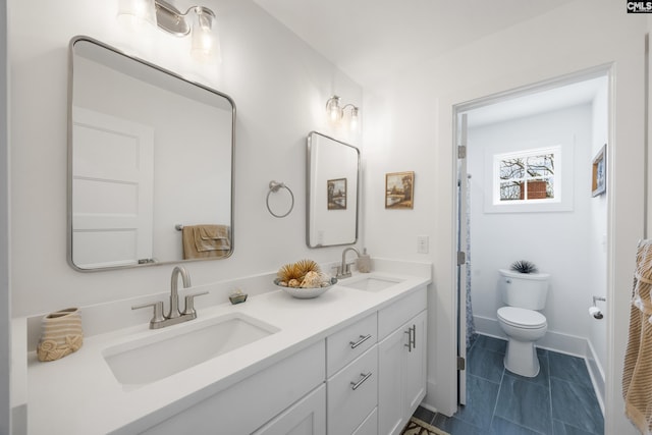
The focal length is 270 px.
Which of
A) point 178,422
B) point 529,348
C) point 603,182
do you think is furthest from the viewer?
point 529,348

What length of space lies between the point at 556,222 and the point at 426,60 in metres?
2.06

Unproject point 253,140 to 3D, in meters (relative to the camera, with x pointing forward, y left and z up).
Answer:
(1.44, 0.39, 0.41)

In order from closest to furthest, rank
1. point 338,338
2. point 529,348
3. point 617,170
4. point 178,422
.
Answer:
point 178,422 → point 338,338 → point 617,170 → point 529,348

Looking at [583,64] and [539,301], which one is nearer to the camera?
[583,64]

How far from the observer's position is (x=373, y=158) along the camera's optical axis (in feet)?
7.16

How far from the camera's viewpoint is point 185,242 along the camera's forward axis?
3.85 feet

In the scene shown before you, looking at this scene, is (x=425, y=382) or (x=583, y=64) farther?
(x=425, y=382)

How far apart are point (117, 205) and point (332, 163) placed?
1.28 meters

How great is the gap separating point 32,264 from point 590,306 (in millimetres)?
3692

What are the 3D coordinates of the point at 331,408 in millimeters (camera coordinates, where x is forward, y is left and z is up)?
(1029, -21, -718)

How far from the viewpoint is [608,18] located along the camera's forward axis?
4.35 ft

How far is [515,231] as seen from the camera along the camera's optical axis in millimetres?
2871

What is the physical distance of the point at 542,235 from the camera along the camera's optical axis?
273 cm

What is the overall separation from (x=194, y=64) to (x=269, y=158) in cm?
54

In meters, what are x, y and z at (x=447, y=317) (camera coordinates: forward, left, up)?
(1.81, -0.81, -0.66)

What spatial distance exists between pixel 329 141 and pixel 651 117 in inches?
61.9

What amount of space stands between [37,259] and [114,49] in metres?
0.75

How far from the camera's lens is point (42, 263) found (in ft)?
2.79

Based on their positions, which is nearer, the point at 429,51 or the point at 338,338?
the point at 338,338

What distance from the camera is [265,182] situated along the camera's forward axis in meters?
1.51

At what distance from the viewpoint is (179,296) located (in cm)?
113

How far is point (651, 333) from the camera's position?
803 millimetres
